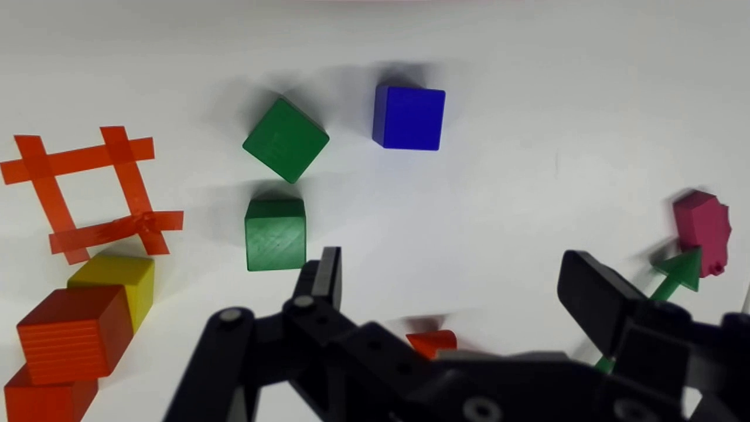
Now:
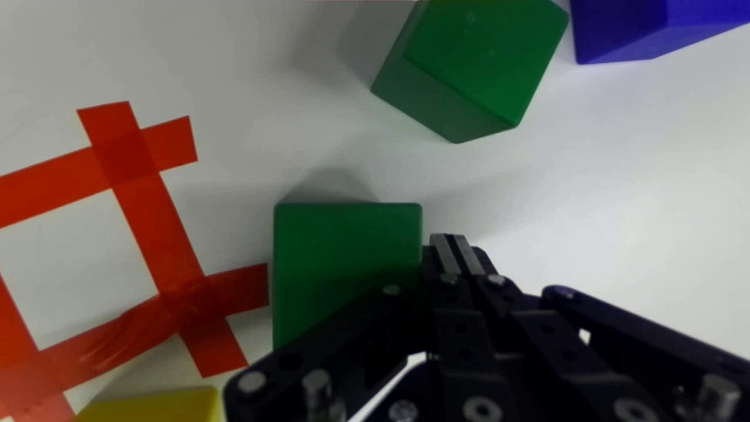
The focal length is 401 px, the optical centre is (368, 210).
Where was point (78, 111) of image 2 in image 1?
[100, 127]
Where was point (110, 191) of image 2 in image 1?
[112, 166]
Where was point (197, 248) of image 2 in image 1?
[151, 198]
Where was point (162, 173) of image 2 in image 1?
[137, 162]
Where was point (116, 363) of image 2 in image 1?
[109, 240]
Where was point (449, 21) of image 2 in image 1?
[265, 135]
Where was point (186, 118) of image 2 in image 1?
[151, 138]
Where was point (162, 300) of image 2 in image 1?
[132, 218]
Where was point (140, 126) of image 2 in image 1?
[128, 139]
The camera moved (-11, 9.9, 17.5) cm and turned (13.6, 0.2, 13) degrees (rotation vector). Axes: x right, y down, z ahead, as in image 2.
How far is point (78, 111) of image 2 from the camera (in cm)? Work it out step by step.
In image 1: (100, 127)
Lens distortion: small
Without the rotation = (100, 127) rotated by (-13.6, -0.2, -13) degrees = (98, 285)
Disparity in y = 285 - 111 = 174 px
Pixels from centre = 285 - 210 = 75 px
Depth = (focal length · move down - pixels from centre · move ahead) / disparity = (401 · 9.9 - 75 · 17.5) / 174 = (3969.9 - 1312.5) / 174 = 2657.4 / 174 = 15.3 cm
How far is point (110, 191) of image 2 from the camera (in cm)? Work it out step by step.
In image 1: (112, 166)
Lens distortion: small
Without the rotation = (112, 166) rotated by (-13.6, -0.2, -13) degrees = (113, 321)
Disparity in y = 321 - 191 = 130 px
Pixels from centre = 321 - 210 = 111 px
Depth = (focal length · move down - pixels from centre · move ahead) / disparity = (401 · 9.9 - 111 · 17.5) / 130 = (3969.9 - 1942.5) / 130 = 2027.4 / 130 = 15.6 cm
